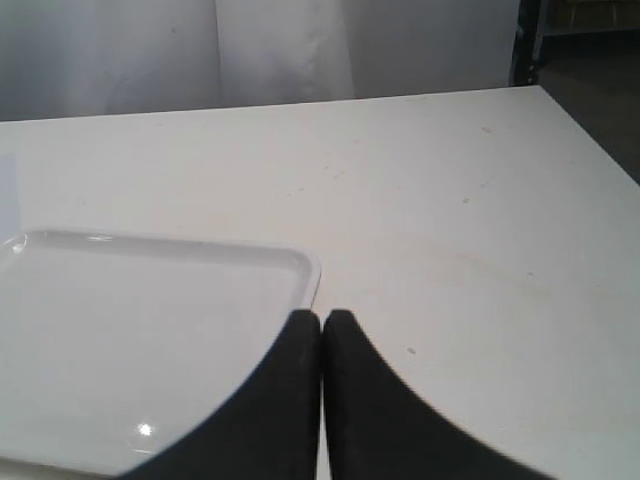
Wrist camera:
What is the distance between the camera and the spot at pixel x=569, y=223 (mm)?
466 millimetres or so.

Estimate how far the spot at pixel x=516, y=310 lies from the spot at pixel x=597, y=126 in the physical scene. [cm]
254.2 centimetres

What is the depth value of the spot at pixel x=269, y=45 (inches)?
The camera is 29.6 inches from the spot at pixel x=269, y=45.

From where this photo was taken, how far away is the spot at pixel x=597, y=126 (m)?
2.590 metres from the camera.

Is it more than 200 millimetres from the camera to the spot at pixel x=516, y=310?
Yes.

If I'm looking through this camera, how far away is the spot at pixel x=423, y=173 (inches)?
21.4 inches.

